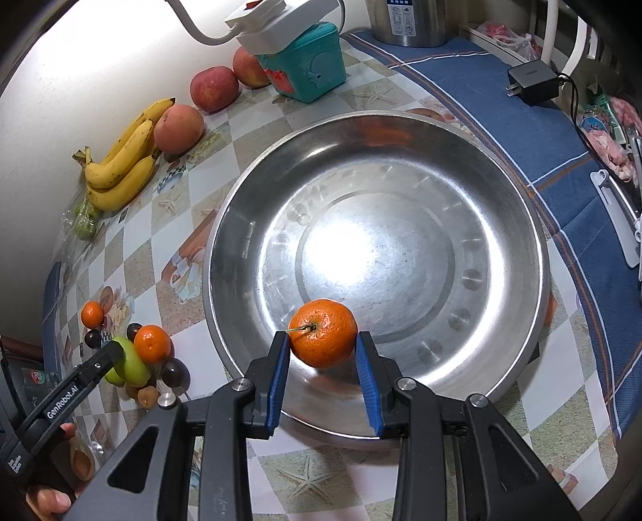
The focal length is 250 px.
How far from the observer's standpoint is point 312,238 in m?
0.18

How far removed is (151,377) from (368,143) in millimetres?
305

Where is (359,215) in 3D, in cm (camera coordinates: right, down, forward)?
(3.0, -4.5, 18.0)

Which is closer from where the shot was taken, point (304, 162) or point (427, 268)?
point (427, 268)

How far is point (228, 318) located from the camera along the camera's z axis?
0.16m

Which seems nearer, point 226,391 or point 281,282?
point 226,391

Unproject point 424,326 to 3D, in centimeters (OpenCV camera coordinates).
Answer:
(6.8, 3.3, 14.8)

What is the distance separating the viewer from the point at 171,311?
20.7cm

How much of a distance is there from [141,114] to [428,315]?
0.45 metres

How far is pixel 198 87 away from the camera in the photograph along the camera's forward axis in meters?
0.24

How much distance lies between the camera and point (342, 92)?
0.738 ft

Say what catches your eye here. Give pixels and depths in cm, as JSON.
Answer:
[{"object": "teal box", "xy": [309, 68], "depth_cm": 18.7}, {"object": "green fruits", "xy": [134, 368], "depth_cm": 17.0}, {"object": "big steel bowl", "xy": [501, 240], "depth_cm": 13.8}]

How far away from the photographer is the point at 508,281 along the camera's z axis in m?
0.13

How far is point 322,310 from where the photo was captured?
0.12 m

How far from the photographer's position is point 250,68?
234 mm

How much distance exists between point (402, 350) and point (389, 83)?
28.0 cm

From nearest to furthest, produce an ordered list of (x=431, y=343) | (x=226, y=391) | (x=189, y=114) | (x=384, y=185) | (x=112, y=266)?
(x=226, y=391) → (x=431, y=343) → (x=384, y=185) → (x=189, y=114) → (x=112, y=266)

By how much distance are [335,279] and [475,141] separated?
0.15 m
